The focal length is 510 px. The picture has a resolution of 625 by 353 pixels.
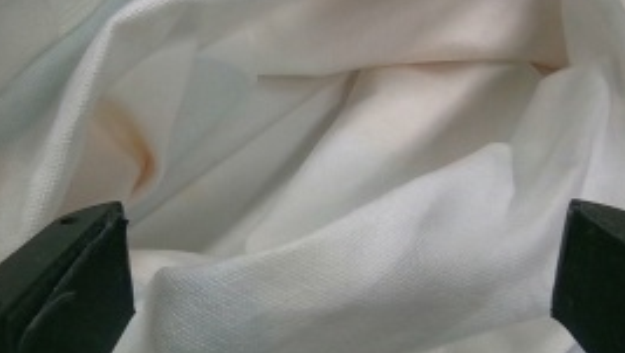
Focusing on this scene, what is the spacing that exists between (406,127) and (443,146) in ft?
0.064

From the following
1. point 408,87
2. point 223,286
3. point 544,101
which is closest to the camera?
point 223,286

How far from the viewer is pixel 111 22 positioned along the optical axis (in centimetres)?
11.8

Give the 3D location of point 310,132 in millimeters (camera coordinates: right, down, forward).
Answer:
(-1, -20, 230)

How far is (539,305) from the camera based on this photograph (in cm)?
13.5

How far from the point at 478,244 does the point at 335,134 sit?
105 millimetres

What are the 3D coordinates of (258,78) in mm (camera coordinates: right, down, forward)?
(-25, -46, 238)

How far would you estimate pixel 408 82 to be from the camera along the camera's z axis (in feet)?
0.772

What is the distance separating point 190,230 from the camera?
195mm

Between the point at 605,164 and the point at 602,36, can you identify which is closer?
the point at 605,164

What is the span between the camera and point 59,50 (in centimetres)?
13.2

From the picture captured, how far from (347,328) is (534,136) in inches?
3.69

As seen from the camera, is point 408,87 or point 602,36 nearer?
point 602,36

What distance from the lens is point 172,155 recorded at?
0.204 meters

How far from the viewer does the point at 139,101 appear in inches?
6.06

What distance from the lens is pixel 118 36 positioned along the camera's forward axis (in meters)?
0.122

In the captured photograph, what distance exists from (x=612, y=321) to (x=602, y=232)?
0.014 m

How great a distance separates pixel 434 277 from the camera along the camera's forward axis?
117mm

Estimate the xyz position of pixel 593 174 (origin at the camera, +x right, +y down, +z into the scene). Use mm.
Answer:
(82, -1, 152)

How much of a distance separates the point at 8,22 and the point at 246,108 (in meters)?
0.125

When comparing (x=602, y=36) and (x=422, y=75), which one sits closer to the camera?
(x=602, y=36)

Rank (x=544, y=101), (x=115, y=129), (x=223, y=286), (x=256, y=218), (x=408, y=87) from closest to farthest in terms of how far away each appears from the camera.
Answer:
(x=223, y=286) < (x=115, y=129) < (x=544, y=101) < (x=256, y=218) < (x=408, y=87)

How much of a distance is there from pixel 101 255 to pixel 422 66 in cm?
19.0
